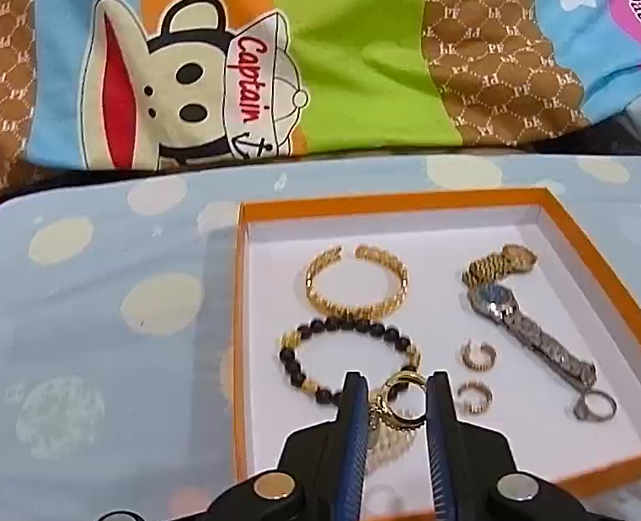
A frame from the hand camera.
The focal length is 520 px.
<question>From the camera's point of view, which is nearer: the orange tray seen at column 640, row 468 or pixel column 394, row 104?</question>
<answer>orange tray seen at column 640, row 468</answer>
<question>Pixel column 366, row 256: more than 7 inches from the lens or not? Write 1 for yes and 0 for no.</question>
<answer>1</answer>
<question>What depth would a depth sensor at the camera report for pixel column 366, row 253 (inches)?</question>
<answer>12.4</answer>
<question>Please compare pixel column 76, row 390 and pixel column 66, row 216 and say which is nearer to the camera.</question>
<answer>pixel column 76, row 390</answer>
<question>whether pixel column 25, row 249 is farther from the viewer than pixel column 607, row 122
Write 1 for yes and 0 for no.</question>
<answer>0</answer>
<question>How far is it from the orange tray seen at column 640, row 468 over to pixel column 394, row 104 (inches)?</question>
<answer>15.6</answer>
<question>how far pixel column 76, row 390 from pixel column 607, row 122
(in inches)</question>
<answer>20.8</answer>
